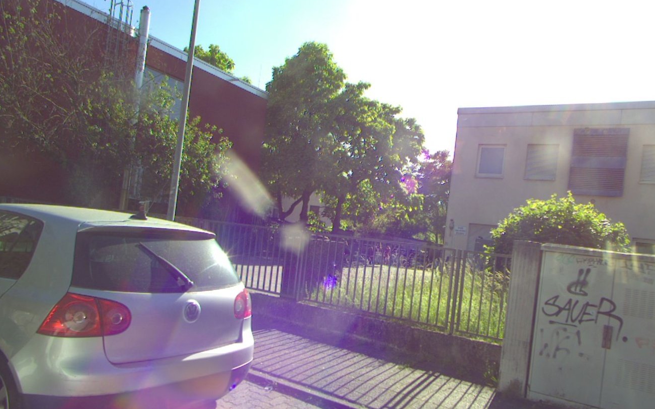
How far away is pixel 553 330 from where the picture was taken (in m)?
4.85

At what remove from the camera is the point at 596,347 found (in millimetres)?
4597

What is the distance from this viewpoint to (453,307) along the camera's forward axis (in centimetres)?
680

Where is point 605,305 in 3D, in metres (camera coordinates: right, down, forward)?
(2.67, 0.92, 4.57)

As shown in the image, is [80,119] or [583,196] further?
[583,196]

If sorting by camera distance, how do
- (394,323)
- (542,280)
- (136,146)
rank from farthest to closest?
(136,146)
(394,323)
(542,280)

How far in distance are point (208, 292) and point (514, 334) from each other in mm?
3299

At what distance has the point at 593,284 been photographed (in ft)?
15.4

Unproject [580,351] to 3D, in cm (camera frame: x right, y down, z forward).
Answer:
(249, 139, 467)

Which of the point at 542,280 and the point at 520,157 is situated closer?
the point at 542,280

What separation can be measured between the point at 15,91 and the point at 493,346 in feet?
56.3

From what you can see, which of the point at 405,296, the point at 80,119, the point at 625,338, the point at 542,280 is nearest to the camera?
the point at 625,338

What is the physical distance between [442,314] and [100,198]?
17.9m

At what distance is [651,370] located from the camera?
433cm

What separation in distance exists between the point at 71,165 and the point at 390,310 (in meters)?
13.6

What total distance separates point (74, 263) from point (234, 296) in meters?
1.05

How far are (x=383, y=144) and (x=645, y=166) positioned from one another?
14.6 metres

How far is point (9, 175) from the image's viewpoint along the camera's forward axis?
59.9ft

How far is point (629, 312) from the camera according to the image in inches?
178

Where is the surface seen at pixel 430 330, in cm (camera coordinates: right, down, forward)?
(137, 160, 638)

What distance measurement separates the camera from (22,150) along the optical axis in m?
18.5

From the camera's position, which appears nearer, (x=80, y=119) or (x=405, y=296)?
(x=405, y=296)

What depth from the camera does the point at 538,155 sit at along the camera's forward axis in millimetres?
21806
